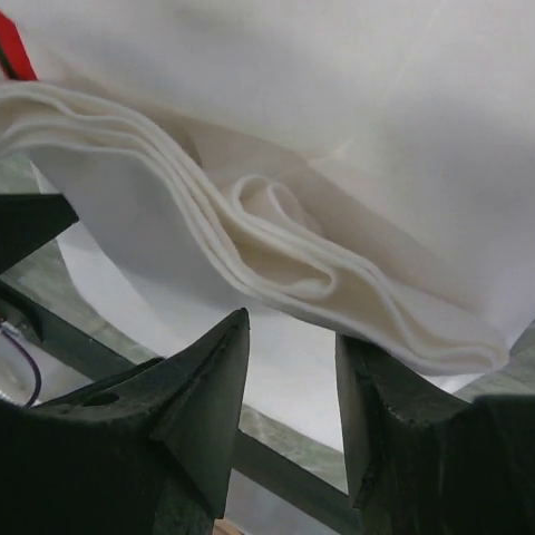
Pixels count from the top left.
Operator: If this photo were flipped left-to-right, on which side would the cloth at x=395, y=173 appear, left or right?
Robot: left
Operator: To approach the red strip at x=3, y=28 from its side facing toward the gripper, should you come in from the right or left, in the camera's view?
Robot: right
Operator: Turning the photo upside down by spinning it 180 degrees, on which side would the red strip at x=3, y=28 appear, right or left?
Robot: right
